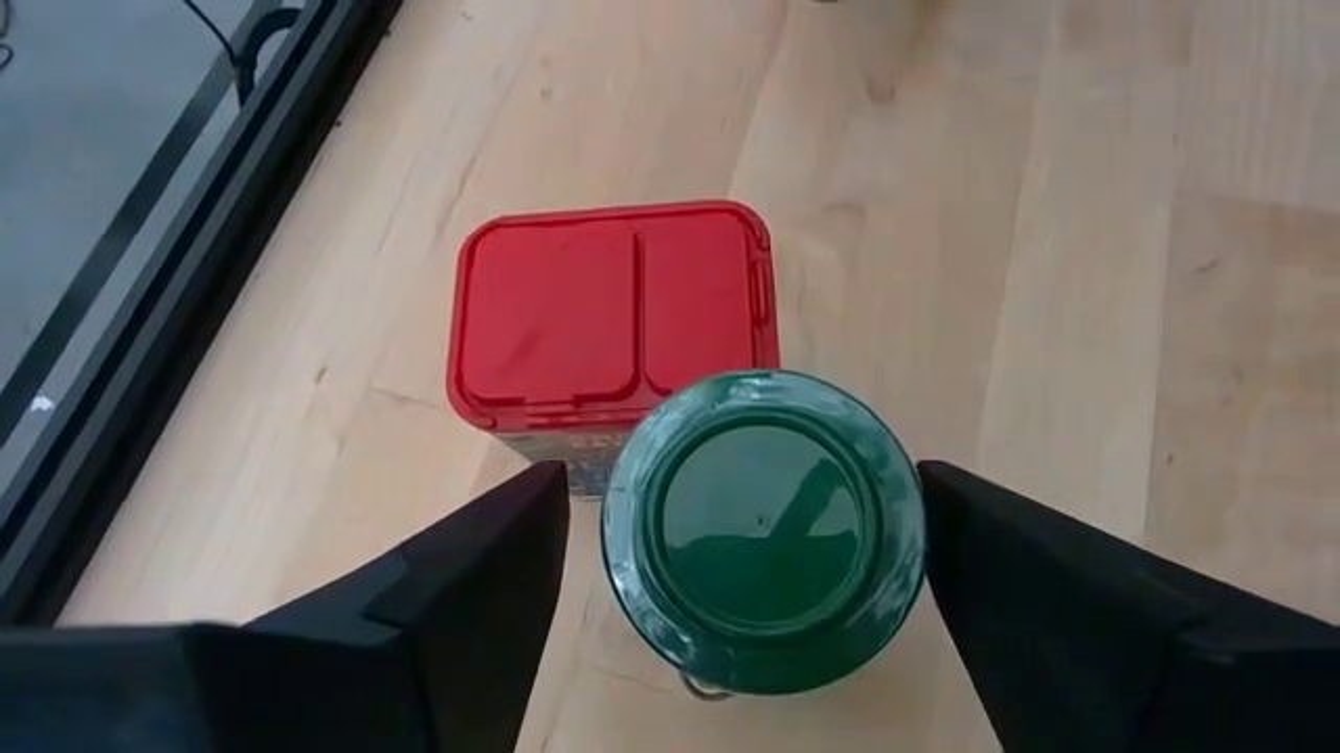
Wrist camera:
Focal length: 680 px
Operator: Which is the more faraway one, the red box or the green-lidded jar?
Robot: The red box.
Operator: Please determine how far apart the red box seen at (612, 295) and the green-lidded jar seen at (765, 521) are.
Robot: 6.1 centimeters.
Operator: Teleop here, how wide is the green-lidded jar so I can set the jaws?
Robot: 4.3 centimeters.
